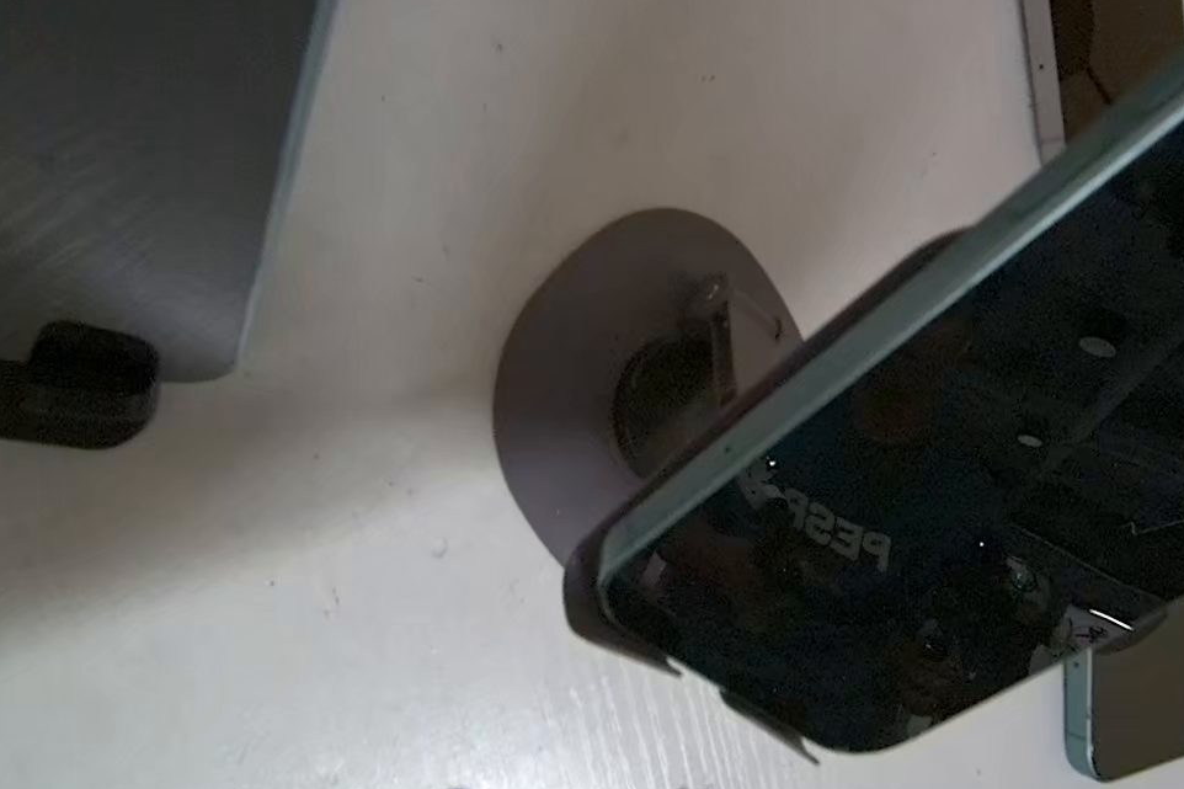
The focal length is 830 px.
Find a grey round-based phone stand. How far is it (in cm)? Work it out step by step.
Pixel: (649, 325)
Edge pixels: (501, 468), (741, 244)
Span in the image = sqrt((741 - 501)^2 + (468 - 244)^2) = 328 px
True span ≈ 7.7 cm
Depth = focal length * true span / span in the image = 830 * 7.7 / 328 = 19.5 cm
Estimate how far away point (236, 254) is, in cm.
8.8
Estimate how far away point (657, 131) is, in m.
0.190
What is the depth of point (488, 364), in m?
0.170
